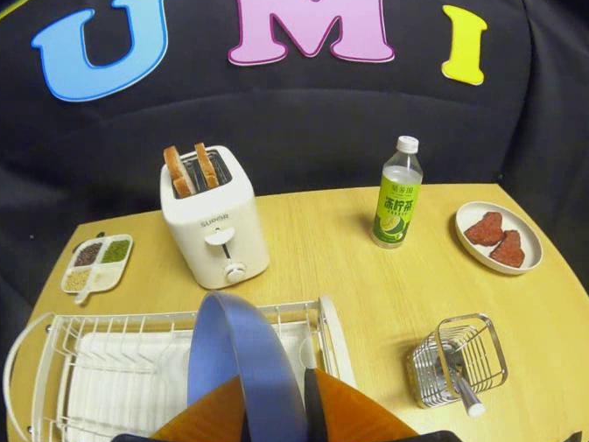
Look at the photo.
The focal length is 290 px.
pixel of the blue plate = (246, 370)
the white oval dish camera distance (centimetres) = 46.4
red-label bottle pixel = not found
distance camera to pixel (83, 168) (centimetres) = 52.0
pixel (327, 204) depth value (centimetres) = 59.3
